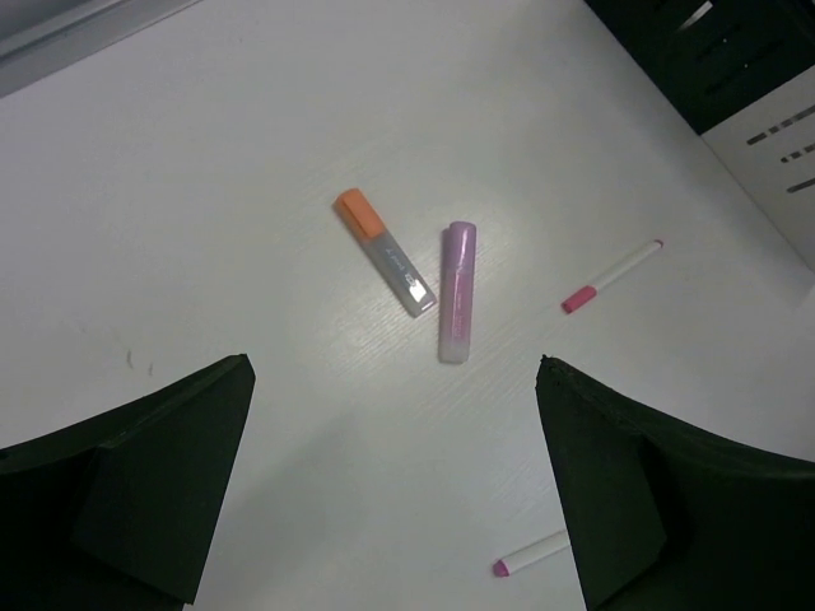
Question: Of the lilac highlighter at (460, 236) or the pink cap at (587, 293), which would a left-moving sweep hit last?
Answer: The lilac highlighter.

Question: If I want to set a napkin beside the pink cap at (587, 293) on the side facing the lilac highlighter at (460, 236), which side of the pink cap at (587, 293) is that in the image, right or left?
Answer: Left.

